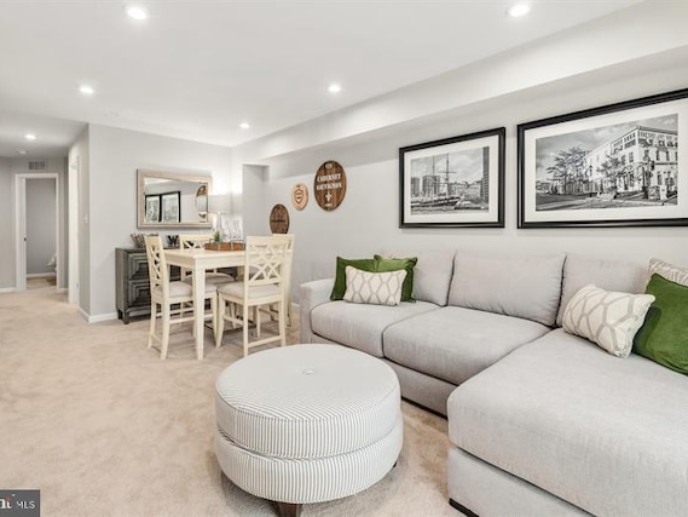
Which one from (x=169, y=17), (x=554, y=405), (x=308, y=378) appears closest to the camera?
(x=554, y=405)

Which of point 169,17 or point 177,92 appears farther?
point 177,92

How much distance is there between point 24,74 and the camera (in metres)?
3.10

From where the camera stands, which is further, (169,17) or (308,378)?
(169,17)

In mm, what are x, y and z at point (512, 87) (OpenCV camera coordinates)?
(1150, -1168, 2633)

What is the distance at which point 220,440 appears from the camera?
5.09ft

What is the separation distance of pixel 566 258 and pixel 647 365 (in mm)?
990

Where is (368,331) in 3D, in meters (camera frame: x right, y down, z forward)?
(0.16, 0.48, 2.57)

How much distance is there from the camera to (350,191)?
423 centimetres

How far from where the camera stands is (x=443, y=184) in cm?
338

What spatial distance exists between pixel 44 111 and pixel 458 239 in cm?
442

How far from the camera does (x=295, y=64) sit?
293 cm

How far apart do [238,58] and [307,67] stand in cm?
51

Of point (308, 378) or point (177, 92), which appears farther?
point (177, 92)

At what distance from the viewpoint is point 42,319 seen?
4657 millimetres

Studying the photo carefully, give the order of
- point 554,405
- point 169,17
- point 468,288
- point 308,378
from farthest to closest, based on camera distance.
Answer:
1. point 468,288
2. point 169,17
3. point 308,378
4. point 554,405

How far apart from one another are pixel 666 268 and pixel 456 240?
1.52m

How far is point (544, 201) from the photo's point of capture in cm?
277

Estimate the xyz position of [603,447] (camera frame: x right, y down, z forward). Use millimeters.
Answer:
(782, 567, 1158)

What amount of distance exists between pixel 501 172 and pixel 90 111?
411 cm

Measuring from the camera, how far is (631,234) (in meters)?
2.43

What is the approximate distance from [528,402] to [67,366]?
3346 millimetres

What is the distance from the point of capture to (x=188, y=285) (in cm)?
356
